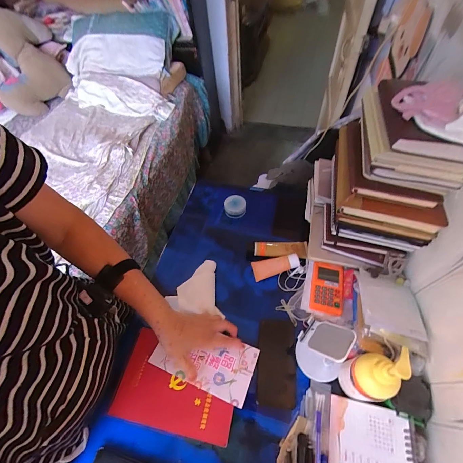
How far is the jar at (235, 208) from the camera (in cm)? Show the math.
Opposite edges: (235, 194), (235, 218)
True span ≈ 7.2 cm
Span in the image = 218 - 194 = 24 px
Focal length ≈ 250 px
Distance = focal length × true span / span in the image = 250 × 7.2 / 24 = 75.0 cm
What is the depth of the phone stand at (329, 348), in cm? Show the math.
Opposite edges: (340, 325), (311, 380)
True span ≈ 11.4 cm
Span in the image = √((340 - 311)² + (380 - 325)²) = 62 px
Distance = focal length × true span / span in the image = 250 × 11.4 / 62 = 46.0 cm
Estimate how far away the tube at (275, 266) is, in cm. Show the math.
Opposite edges: (252, 272), (298, 257)
True span ≈ 12.3 cm
Span in the image = √((298 - 252)² + (272 - 257)²) = 48 px
Distance = focal length × true span / span in the image = 250 × 12.3 / 48 = 64.1 cm
